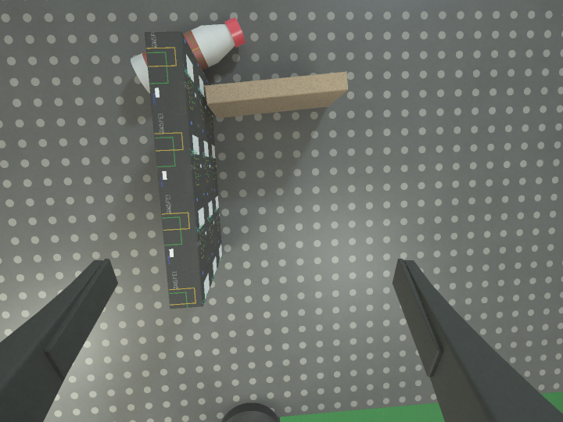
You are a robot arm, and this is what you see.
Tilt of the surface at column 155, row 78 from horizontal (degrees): 0
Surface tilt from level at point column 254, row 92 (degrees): 0
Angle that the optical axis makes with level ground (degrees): 82
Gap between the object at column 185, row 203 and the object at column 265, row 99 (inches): 0.2
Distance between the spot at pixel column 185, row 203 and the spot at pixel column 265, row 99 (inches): 5.8
